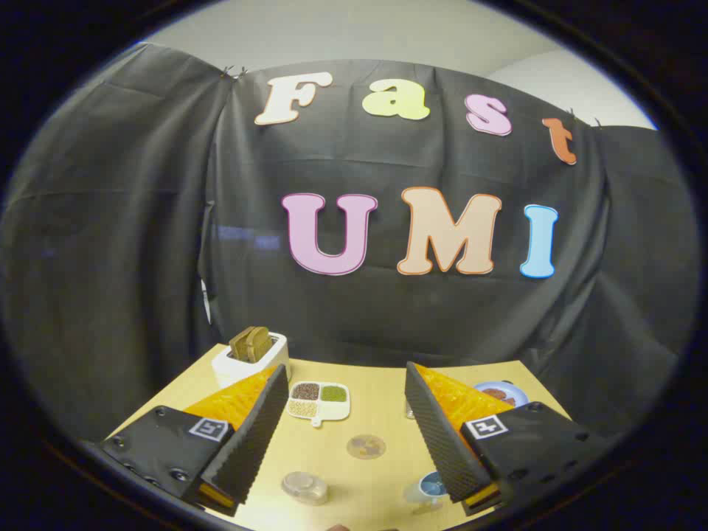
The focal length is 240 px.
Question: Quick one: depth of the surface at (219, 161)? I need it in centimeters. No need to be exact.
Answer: I'd say 71 cm.

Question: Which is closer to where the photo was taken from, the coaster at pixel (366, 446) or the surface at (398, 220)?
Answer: That would be the coaster at pixel (366, 446).

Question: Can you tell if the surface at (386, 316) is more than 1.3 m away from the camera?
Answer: No.

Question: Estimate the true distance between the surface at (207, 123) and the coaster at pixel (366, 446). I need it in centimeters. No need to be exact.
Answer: Close to 125 cm.

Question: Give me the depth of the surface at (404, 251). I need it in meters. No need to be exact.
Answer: The camera is 0.73 m from the surface at (404, 251).

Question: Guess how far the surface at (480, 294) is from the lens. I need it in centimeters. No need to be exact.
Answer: Estimated at 74 cm.

